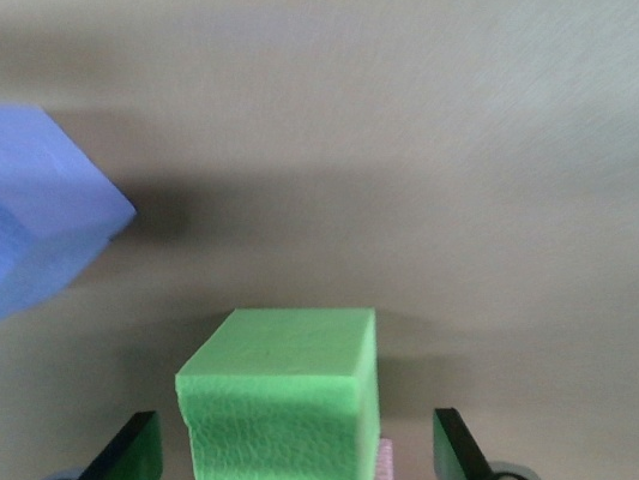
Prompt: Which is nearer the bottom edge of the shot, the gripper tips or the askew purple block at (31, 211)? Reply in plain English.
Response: The gripper tips are closer to the bottom edge than the askew purple block at (31, 211).

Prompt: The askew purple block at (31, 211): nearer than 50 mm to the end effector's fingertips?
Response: nope

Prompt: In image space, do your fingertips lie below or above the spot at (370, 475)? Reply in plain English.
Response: The fingertips appear above the spot at (370, 475) in the picture.

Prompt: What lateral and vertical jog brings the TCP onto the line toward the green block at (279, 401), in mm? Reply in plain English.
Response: About 4 mm to the left and 16 mm up.

